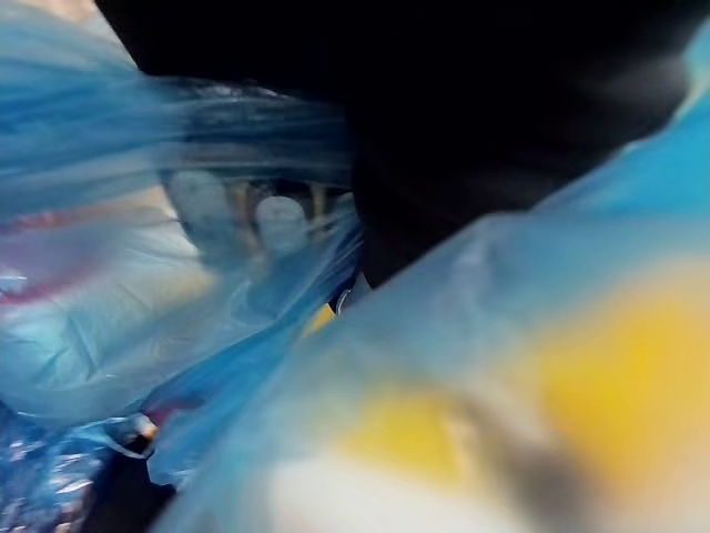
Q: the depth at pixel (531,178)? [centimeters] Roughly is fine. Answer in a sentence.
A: I'd say 7 cm.
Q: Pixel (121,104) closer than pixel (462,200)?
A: no
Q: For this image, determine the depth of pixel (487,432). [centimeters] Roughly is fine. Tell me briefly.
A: Close to 7 cm.
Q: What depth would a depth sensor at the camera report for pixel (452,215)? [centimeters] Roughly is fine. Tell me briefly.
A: Around 8 cm.
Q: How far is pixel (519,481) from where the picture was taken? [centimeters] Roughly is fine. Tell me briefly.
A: Close to 7 cm.
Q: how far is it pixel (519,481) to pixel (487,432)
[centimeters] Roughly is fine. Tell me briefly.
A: Just about 1 cm.
